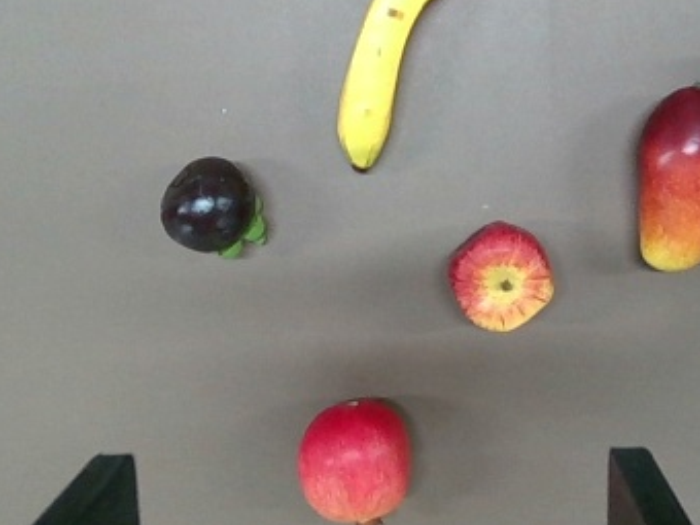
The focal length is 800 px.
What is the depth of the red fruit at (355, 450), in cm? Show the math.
Actual span ≈ 7.7 cm
Endpoints: (355, 400), (355, 523)
Span in the image = 523 − 400 = 123 px
Distance = focal length × actual span / span in the image = 800 × 7.7 / 123 = 50.1 cm
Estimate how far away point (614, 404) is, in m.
0.57
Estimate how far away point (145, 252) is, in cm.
56.3
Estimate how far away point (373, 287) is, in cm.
56.2
